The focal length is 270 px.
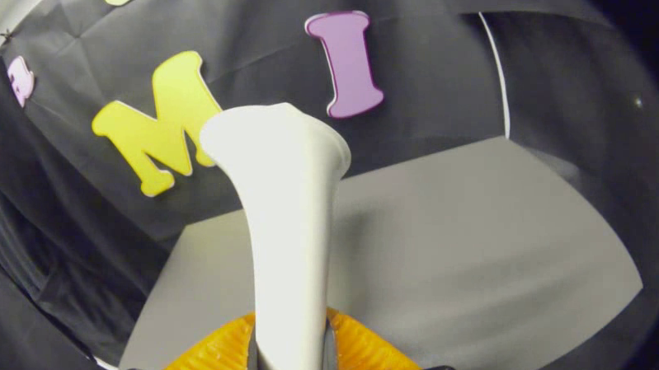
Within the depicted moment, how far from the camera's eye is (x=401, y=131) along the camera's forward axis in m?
0.65

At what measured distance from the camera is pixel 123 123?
48.8 cm

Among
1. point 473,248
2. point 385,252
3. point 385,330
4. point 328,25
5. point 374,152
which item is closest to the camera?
point 385,330

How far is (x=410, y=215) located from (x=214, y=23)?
56.5 cm

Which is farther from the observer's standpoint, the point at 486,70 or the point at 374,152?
the point at 374,152

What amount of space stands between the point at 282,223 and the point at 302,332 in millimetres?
60

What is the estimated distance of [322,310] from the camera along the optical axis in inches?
4.37

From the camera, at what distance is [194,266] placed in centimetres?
29.3

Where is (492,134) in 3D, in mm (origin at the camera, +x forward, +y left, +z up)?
(586, -431, 158)

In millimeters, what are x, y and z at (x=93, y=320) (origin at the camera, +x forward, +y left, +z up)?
(186, 293, -192)

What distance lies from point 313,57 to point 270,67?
9.4 centimetres

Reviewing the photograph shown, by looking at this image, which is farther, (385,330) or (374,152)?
(374,152)

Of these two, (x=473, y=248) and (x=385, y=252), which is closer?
(x=473, y=248)

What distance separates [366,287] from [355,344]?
109mm

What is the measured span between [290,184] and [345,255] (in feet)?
0.45

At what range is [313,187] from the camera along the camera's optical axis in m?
0.14

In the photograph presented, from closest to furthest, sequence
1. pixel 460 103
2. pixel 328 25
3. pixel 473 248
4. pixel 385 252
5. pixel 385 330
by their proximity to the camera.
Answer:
pixel 385 330, pixel 473 248, pixel 385 252, pixel 328 25, pixel 460 103

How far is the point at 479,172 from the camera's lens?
0.931 feet

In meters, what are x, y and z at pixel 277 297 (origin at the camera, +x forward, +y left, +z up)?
(0.107, 0.022, -0.057)

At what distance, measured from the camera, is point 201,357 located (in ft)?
0.24

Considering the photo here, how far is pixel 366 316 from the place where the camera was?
17.4 cm

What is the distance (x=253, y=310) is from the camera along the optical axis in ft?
0.68

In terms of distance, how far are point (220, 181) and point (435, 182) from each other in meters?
0.52
